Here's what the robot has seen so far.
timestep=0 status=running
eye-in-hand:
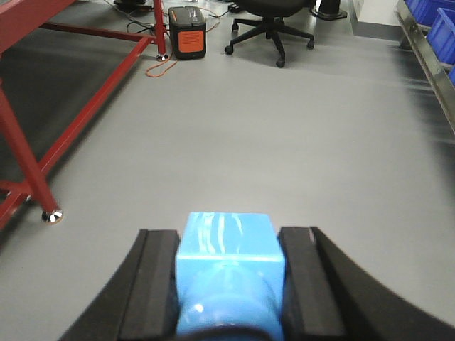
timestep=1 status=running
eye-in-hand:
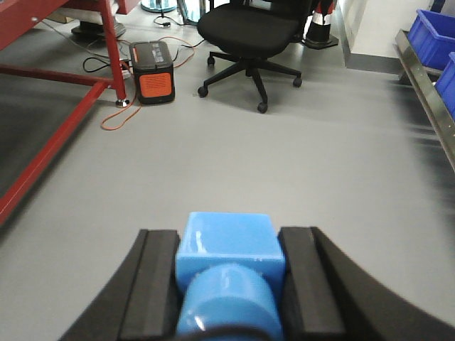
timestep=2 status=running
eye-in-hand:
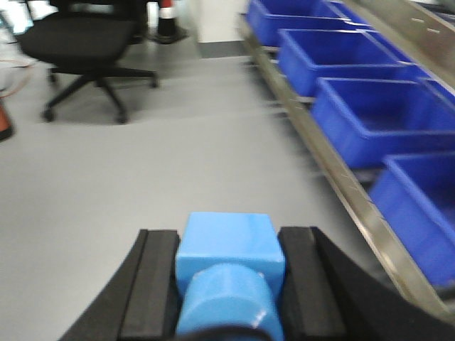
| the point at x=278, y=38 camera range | 6.1 feet |
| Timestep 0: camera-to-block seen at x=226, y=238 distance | 0.4 feet |
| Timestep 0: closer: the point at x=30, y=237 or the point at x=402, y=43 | the point at x=30, y=237 |
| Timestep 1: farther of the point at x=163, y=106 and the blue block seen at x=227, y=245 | the point at x=163, y=106 |
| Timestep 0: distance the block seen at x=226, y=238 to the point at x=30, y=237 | 4.9 feet |
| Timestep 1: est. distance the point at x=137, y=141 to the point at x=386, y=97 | 5.0 feet |
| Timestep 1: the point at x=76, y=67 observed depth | 7.6 feet |
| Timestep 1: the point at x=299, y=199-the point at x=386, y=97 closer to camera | the point at x=299, y=199 |
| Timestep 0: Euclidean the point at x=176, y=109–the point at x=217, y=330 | 6.5 feet |
